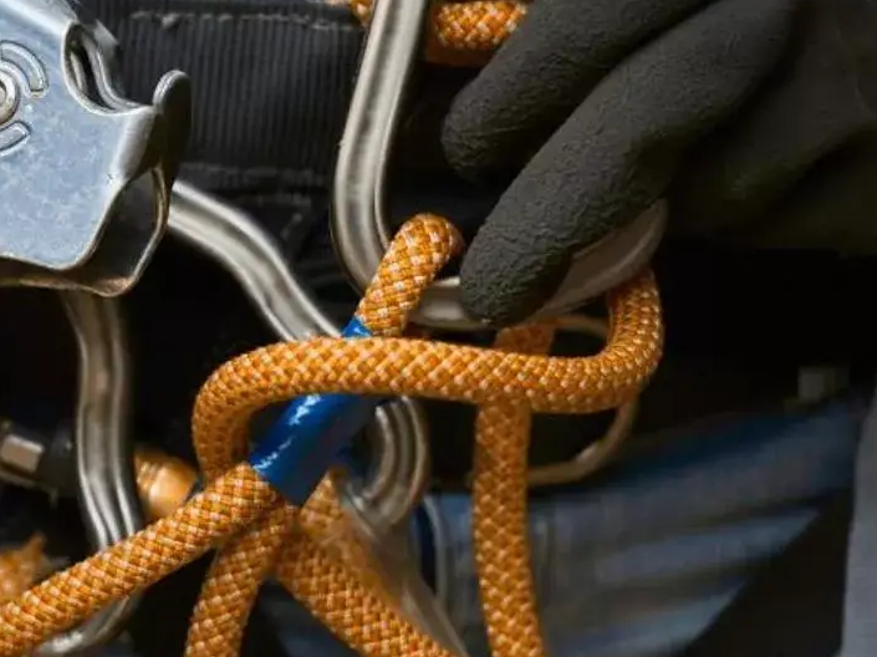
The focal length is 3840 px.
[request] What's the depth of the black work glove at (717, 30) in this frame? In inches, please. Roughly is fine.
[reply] The depth is 30in.
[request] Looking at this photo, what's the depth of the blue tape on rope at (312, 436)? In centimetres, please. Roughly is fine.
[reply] 77cm or so.
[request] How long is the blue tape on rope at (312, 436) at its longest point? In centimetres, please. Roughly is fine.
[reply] My estimate is 4cm.
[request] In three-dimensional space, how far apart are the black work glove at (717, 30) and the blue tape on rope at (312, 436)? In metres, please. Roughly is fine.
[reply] Just about 0.12m.
